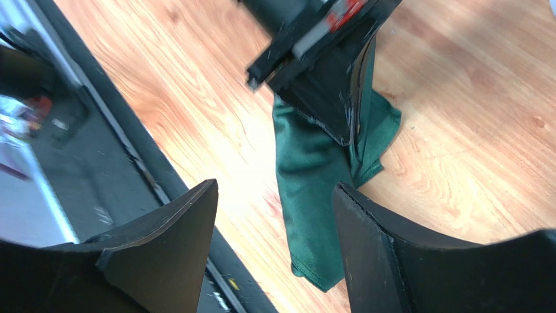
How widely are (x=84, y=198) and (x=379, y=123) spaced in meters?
0.35

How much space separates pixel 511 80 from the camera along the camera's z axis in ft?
0.71

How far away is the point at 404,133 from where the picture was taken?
238 mm

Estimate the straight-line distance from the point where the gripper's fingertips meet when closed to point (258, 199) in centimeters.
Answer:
13.0

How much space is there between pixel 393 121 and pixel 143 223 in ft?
0.71

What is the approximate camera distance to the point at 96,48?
37.9cm

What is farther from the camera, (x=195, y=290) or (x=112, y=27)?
(x=112, y=27)

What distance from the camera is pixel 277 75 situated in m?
0.19

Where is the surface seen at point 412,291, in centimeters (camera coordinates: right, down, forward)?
(3.1, 3.0, 6.2)

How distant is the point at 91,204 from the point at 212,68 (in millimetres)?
223

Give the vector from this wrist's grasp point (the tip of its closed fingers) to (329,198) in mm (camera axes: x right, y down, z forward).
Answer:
(44, 17, 74)

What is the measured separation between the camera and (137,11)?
36.1cm

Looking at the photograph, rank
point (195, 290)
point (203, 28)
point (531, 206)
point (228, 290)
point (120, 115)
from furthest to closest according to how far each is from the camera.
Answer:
point (120, 115)
point (203, 28)
point (228, 290)
point (531, 206)
point (195, 290)

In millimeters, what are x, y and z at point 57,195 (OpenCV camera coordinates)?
(-282, 52, 360)

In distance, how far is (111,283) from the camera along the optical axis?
5.6cm

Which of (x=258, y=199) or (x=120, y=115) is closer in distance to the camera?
(x=258, y=199)

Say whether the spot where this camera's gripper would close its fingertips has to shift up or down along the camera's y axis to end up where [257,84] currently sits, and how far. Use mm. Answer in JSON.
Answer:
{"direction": "up", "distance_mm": 66}

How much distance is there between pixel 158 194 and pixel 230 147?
0.11 meters

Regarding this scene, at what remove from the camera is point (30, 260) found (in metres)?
0.04

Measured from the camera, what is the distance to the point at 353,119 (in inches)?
8.55

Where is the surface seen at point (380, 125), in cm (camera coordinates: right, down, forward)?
(9.2, -2.6, 24.4)

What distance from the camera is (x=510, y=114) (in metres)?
0.21

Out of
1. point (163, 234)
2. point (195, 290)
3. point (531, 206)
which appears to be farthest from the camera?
point (531, 206)

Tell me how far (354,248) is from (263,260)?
17.8 centimetres

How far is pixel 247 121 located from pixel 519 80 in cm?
23.2

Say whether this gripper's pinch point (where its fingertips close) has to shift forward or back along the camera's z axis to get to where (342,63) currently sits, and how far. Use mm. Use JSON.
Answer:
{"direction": "forward", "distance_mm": 24}

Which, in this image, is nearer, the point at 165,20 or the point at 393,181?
the point at 393,181
